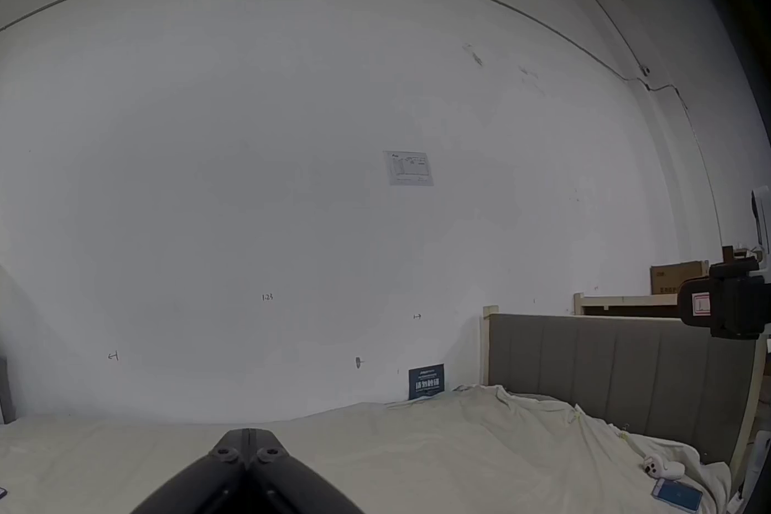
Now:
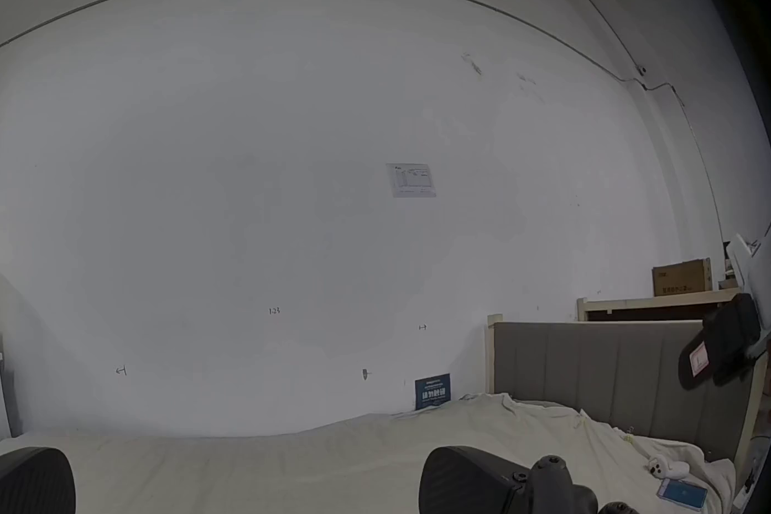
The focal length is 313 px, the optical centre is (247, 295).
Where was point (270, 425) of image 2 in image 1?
[262, 412]
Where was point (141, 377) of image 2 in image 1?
[134, 362]
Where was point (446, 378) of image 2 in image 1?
[440, 368]
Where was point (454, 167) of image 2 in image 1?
[452, 158]
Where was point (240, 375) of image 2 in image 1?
[232, 361]
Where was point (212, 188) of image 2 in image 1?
[206, 174]
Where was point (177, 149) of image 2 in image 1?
[172, 134]
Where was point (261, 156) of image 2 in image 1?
[257, 141]
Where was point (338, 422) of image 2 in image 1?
[331, 411]
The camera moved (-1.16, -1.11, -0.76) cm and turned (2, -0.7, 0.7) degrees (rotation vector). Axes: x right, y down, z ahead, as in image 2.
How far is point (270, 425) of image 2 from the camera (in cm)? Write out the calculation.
Match in image 1: (262, 412)
Lens distortion: too large to triangulate
Depth ≈ 116.5 cm
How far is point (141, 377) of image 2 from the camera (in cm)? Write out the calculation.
Match in image 1: (134, 362)
Lens distortion: small
Corrected for the turn = (134, 362) rotated by (-2, 0.7, -0.7) degrees = (138, 375)
Shift in x = 138 - 141 = -3 px, too small to triangulate
Depth ≈ 120.4 cm
